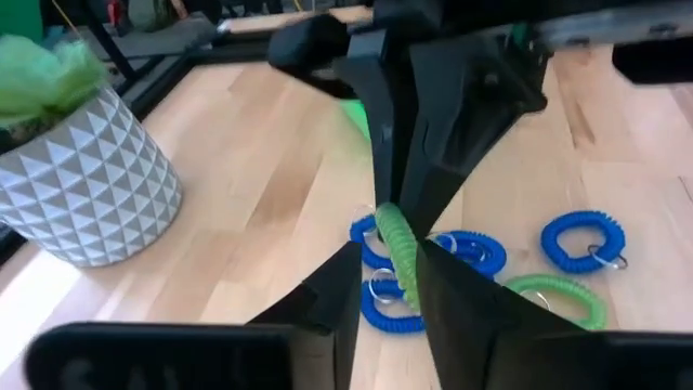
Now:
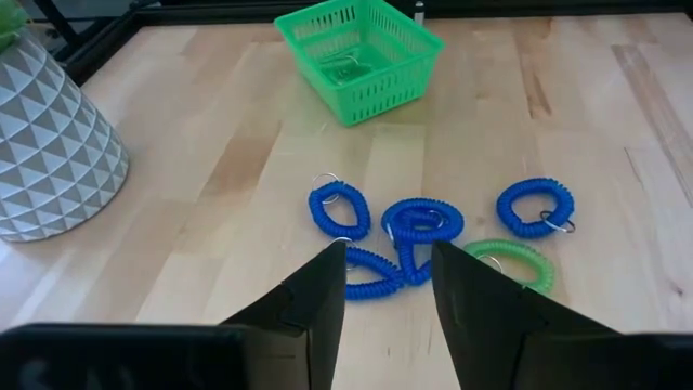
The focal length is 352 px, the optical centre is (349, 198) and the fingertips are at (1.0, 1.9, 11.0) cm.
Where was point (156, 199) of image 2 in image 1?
[206, 229]
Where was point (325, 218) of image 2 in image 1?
[366, 249]
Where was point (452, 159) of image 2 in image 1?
[492, 191]
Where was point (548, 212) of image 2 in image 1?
[596, 247]
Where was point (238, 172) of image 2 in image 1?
[282, 203]
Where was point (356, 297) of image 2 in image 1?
[398, 330]
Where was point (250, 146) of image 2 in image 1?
[293, 178]
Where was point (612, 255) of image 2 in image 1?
[671, 293]
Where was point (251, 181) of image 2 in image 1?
[294, 212]
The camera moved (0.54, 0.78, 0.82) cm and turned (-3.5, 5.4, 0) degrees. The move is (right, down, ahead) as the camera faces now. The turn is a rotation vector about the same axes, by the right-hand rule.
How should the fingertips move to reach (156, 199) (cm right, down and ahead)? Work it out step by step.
In image 1: (206, 229)
Lens distortion: small, but there's too little parallax to triangulate reliably
Depth by eye: about 30.5 cm
Right of the camera: about -16.9 cm
Down from the camera: about 0.1 cm
Offset = (right, down, depth) - fingertips = (-16.9, 0.1, 30.5) - (1.0, 1.9, 11.0) = (-17.9, -1.8, 19.5) cm
Between the fingers? no
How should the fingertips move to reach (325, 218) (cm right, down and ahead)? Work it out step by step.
In image 1: (366, 249)
Lens distortion: small
With the camera's turn undone = (366, 249) rotated by (3.5, -5.4, 0) degrees = (333, 227)
Shift in y = 227 - 218 = 9 px, too small to triangulate
Depth by eye: about 26.2 cm
Right of the camera = (x - centre x) * depth / focal length = (325 - 349) * 26.2 / 352 = -1.8 cm
Down from the camera = (y - centre y) * depth / focal length = (218 - 198) * 26.2 / 352 = 1.5 cm
Offset = (right, down, depth) - fingertips = (-1.8, 1.5, 26.2) - (1.0, 1.9, 11.0) = (-2.8, -0.4, 15.2) cm
Between the fingers? no
